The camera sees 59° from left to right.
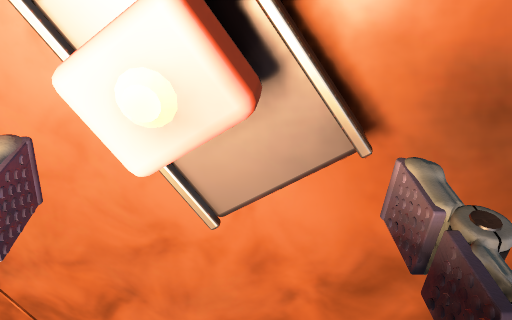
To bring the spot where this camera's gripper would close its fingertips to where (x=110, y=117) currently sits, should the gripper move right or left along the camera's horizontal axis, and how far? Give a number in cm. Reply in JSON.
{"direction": "left", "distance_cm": 4.8}

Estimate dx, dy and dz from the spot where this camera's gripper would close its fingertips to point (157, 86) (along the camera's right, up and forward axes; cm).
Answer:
(-2.6, 3.3, 3.2)

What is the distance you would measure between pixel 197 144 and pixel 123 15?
0.057 m

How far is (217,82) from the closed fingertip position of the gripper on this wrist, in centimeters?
4.6

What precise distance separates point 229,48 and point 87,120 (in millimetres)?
67

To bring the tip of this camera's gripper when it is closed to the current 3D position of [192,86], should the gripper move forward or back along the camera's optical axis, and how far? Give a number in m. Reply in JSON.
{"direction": "forward", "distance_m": 0.033}

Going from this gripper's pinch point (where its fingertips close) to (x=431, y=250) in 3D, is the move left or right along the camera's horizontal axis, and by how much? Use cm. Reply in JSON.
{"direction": "right", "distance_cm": 5.8}

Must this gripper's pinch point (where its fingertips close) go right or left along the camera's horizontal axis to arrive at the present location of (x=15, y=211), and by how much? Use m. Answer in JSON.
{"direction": "left", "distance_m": 0.053}

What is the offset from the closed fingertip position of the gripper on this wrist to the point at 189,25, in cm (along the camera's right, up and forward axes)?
(-1.2, 5.3, 2.3)

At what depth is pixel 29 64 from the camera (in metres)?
0.266

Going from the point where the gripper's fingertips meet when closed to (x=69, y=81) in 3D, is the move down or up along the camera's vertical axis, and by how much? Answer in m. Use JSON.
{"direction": "up", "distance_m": 0.036}

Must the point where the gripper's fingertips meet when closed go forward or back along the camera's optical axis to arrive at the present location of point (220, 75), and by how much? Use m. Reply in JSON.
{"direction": "forward", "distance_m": 0.030}

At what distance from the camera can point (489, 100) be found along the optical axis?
0.232 meters

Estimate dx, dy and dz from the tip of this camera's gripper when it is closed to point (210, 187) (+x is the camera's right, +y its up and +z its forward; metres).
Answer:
(-0.015, -0.010, 0.121)

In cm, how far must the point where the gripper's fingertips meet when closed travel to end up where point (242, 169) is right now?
11.1

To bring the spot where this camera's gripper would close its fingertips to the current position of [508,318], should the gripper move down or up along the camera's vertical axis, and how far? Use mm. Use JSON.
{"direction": "down", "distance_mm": 25}

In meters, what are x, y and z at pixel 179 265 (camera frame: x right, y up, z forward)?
(-0.056, -0.077, 0.332)

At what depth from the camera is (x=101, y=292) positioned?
1.192 feet

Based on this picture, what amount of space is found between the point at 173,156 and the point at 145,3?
0.062 meters

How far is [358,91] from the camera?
24.1cm
